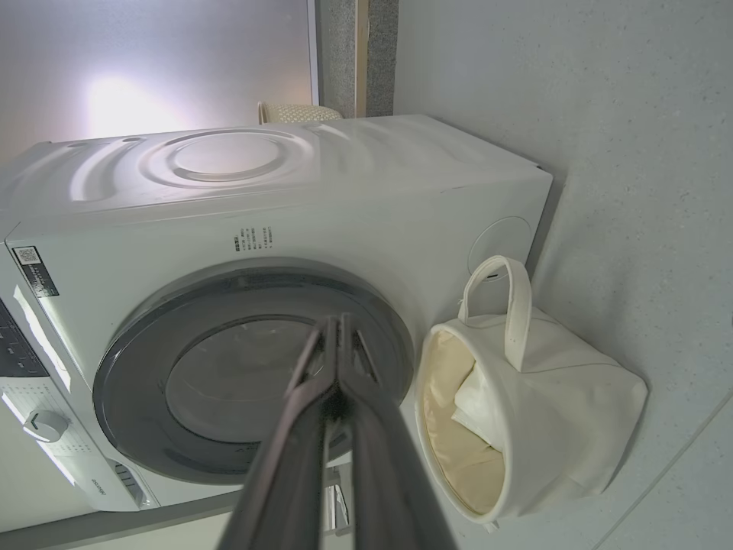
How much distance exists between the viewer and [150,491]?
63.8 centimetres

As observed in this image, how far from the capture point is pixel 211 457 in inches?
24.73

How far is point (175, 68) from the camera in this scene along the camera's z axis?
1059mm

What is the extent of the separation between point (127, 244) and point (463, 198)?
1.373ft

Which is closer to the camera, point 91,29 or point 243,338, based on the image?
point 243,338

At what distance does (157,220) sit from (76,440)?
1.291 feet

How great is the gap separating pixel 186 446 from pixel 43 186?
451mm

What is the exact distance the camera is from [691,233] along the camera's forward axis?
387mm

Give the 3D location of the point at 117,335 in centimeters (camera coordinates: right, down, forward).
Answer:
(-31.2, 7.6, 44.7)

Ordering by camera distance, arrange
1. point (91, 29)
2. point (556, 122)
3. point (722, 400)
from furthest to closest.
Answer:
point (91, 29) → point (556, 122) → point (722, 400)

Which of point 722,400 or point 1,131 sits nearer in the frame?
point 722,400

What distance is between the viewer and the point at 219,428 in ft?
2.075

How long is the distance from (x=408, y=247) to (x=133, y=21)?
1.060 m

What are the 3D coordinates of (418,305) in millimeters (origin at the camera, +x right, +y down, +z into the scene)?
(77, 46, 581)

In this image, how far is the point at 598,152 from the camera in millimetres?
472

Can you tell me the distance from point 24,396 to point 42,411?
35 millimetres

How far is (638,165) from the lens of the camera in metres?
0.429

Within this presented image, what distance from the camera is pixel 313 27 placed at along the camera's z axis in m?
1.123

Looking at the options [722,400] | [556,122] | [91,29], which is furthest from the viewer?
[91,29]

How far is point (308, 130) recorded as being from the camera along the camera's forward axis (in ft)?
2.313

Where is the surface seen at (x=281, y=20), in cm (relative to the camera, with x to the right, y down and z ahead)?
(-25.6, -76.8, 110.3)

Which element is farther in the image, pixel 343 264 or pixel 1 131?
pixel 1 131

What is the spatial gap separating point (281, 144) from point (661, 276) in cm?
56.5
